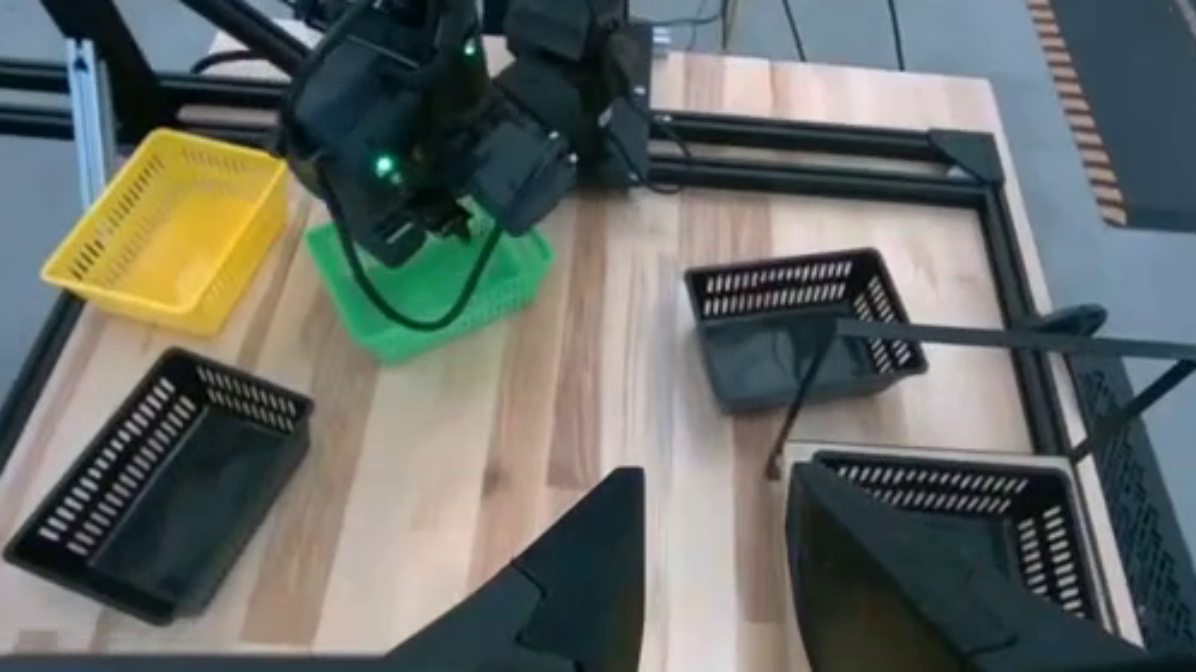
The distance from the green basket seen at [419, 286] to the yellow basket seen at [162, 253] is 8.1 in.
To fit around the yellow basket seen at [162, 253], the fingers should spread 4.9 in.
The distance from the camera to the green basket seen at [419, 286] is 23.8 in.
